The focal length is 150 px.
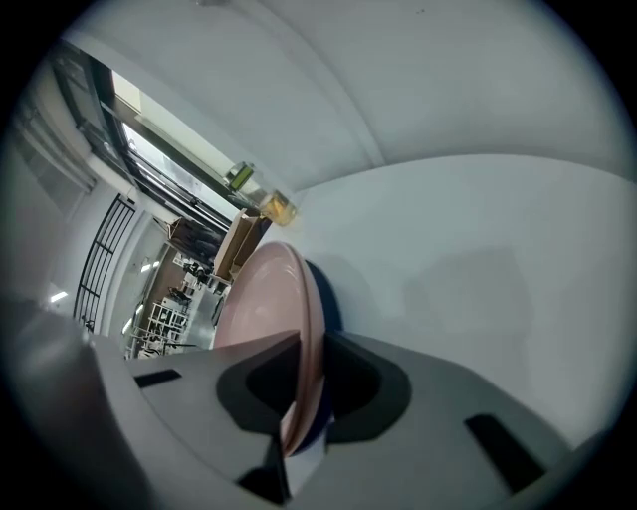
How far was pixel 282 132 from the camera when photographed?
0.29 metres

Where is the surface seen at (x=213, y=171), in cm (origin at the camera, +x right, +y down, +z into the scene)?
(-88.0, -69.6, 101.1)

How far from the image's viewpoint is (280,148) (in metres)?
0.33

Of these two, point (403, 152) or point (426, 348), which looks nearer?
point (426, 348)

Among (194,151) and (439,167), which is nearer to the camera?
(439,167)

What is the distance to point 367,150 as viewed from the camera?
10.76 inches

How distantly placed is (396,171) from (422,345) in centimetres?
25.6

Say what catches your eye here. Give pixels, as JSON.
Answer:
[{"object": "blue plate", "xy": [328, 298]}]

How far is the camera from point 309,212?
13.26 inches

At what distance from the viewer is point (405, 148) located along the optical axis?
23.5 centimetres

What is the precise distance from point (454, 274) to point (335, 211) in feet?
0.70

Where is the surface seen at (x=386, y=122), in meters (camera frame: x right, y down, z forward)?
(0.122, -0.239, 0.204)

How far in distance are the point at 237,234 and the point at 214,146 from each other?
32.6cm

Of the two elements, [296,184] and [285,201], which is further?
[296,184]

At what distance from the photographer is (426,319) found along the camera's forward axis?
11.1 cm

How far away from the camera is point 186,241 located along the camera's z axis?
2.10 metres

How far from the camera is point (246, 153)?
36.0 centimetres

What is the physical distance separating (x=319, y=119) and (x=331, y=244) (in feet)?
0.84
